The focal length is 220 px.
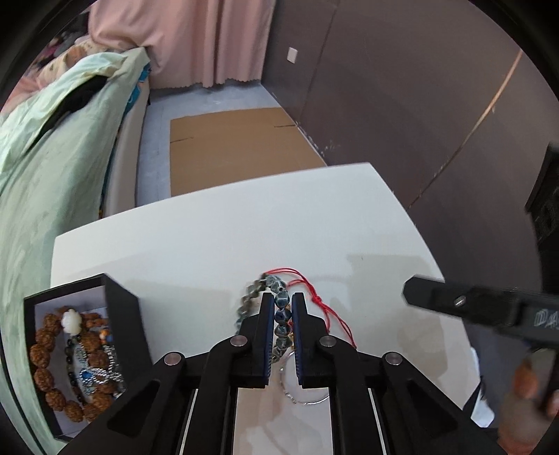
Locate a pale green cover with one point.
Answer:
(45, 168)

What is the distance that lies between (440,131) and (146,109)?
1.532m

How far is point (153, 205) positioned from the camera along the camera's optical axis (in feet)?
0.641

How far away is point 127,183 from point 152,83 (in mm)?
1021

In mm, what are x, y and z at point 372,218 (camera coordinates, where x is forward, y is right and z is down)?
(235, 106, -29)

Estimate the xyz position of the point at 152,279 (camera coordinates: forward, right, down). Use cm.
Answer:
(16.2, -11.2, 3.1)

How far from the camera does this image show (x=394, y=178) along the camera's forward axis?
61.8 centimetres

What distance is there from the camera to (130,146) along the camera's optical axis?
22.15 inches

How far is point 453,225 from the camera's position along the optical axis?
457mm

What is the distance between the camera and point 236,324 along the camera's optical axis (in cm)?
16.1

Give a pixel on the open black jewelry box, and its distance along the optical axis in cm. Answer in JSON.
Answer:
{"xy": [121, 312], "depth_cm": 10.8}

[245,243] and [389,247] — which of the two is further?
[389,247]

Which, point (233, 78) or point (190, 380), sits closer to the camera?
point (190, 380)

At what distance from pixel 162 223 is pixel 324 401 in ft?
0.717

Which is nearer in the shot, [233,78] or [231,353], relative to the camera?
[231,353]

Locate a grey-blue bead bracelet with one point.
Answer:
(281, 312)

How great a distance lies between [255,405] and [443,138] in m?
0.667

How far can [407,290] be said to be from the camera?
11.2 centimetres

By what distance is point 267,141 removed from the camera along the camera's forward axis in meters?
0.960

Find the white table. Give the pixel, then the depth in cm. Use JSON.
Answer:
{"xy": [210, 238], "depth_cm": 19.1}

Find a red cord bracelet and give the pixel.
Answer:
[317, 300]

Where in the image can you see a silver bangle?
[307, 396]

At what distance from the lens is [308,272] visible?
0.193 metres
